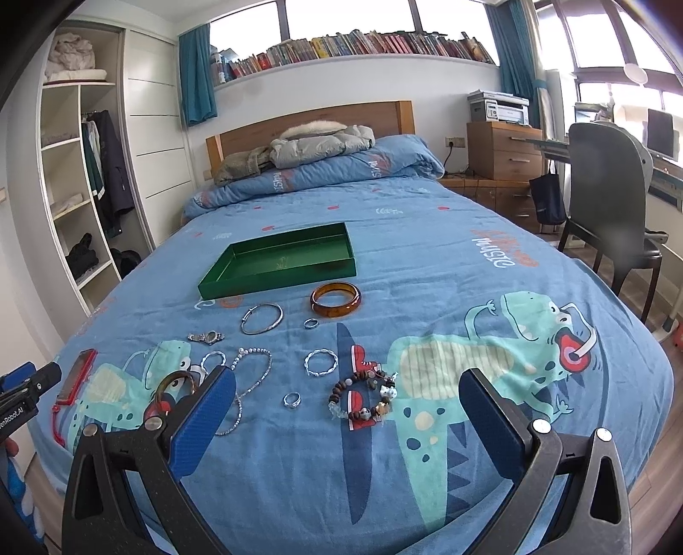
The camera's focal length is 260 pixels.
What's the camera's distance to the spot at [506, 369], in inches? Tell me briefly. The estimated depth of the spot at [506, 369] from the camera is 9.7 inches.
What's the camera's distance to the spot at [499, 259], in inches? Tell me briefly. The estimated depth of the spot at [499, 259] from the camera is 17.4 inches.
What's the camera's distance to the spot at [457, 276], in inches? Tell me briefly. The estimated depth of the spot at [457, 276] from the camera is 16.2 inches.
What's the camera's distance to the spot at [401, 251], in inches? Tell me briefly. The estimated depth of the spot at [401, 251] from the camera is 20.7 inches.
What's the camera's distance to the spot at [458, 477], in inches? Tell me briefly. The estimated depth of the spot at [458, 477] from the camera is 6.7 inches.
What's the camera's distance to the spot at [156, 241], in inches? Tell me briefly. The estimated depth of the spot at [156, 241] from the camera is 53.0 inches.
